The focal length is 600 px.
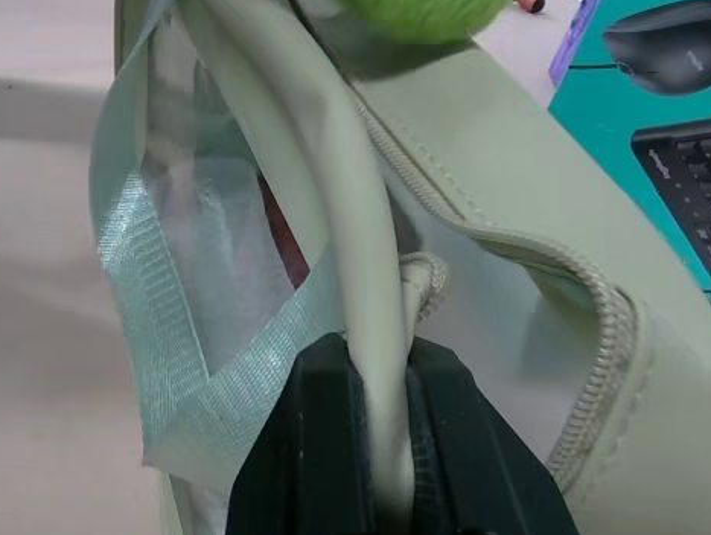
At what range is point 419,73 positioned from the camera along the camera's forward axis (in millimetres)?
127

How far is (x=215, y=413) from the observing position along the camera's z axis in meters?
0.113

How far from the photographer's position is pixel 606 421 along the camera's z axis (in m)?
0.076

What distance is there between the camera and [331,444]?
0.064 meters

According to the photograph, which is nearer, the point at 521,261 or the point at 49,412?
the point at 521,261

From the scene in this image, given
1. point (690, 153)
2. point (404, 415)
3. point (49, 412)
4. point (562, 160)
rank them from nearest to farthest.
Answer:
1. point (404, 415)
2. point (562, 160)
3. point (49, 412)
4. point (690, 153)

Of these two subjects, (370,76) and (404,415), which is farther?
(370,76)

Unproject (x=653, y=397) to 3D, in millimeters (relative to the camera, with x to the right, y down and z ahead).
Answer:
(38, 16, 78)

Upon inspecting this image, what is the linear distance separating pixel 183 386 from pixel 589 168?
116mm

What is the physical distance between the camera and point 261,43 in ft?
0.384

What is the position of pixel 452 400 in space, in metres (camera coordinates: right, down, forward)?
(0.012, 0.016, 0.072)

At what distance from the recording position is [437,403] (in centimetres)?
7.2

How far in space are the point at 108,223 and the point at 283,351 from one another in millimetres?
108

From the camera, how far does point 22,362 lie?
0.755 feet

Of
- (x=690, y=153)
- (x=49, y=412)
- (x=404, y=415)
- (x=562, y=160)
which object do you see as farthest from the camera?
(x=690, y=153)

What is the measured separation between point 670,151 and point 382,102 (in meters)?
0.278

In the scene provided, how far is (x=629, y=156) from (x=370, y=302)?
0.320 m

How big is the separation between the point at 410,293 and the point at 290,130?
4.3 centimetres

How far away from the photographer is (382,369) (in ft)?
0.251

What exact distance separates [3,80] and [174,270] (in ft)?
0.919

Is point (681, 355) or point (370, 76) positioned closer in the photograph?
point (681, 355)

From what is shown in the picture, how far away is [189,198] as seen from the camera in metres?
0.193

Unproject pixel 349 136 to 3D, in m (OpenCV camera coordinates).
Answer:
(-0.001, -0.021, 0.097)
